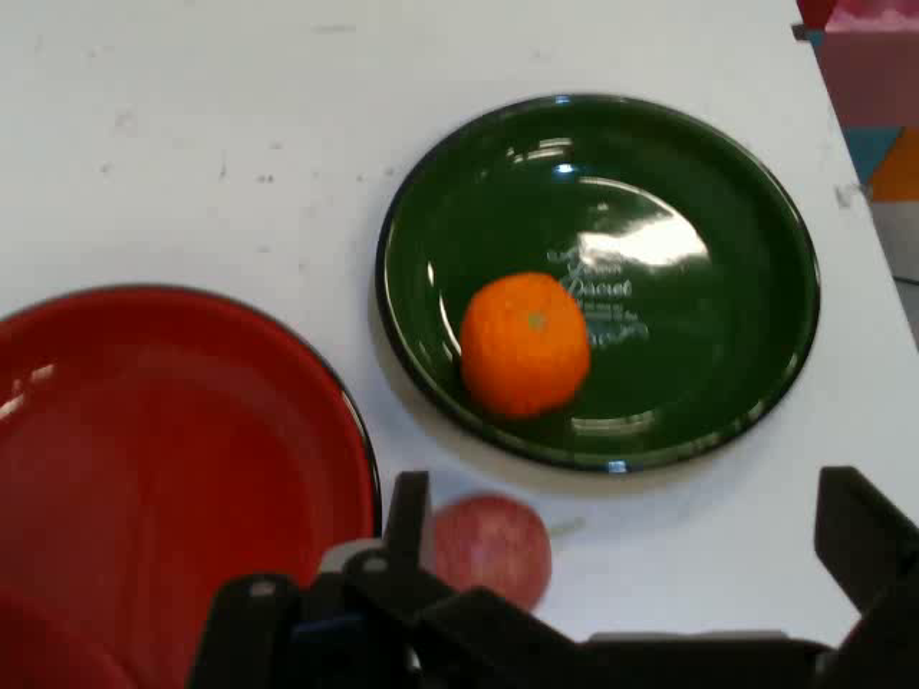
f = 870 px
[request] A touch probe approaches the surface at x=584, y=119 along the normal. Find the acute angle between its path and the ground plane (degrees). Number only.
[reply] 36
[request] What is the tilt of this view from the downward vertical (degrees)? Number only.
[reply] 28
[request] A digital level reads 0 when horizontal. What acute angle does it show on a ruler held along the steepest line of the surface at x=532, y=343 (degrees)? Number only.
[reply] 11
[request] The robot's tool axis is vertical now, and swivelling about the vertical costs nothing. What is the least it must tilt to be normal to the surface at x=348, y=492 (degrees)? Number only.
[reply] 49
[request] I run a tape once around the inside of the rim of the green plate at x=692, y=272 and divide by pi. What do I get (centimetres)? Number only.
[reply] 21.5
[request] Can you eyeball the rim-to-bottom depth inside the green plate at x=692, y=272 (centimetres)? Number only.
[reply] 2.9
